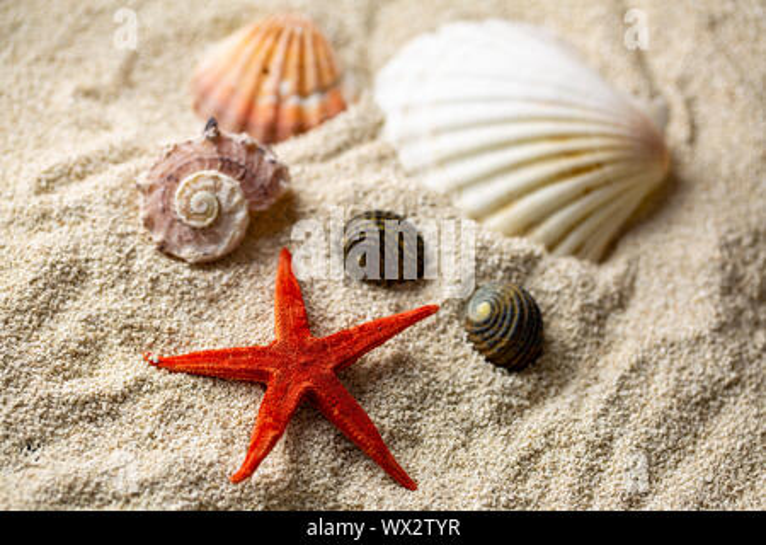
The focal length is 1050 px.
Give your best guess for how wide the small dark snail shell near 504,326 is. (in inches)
0.9 in
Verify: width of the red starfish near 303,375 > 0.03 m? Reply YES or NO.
YES
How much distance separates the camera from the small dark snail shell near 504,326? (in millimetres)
306 mm
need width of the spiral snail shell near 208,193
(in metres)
0.043 m
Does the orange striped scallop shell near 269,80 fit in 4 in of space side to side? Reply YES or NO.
YES
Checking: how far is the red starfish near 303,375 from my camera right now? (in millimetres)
289 mm
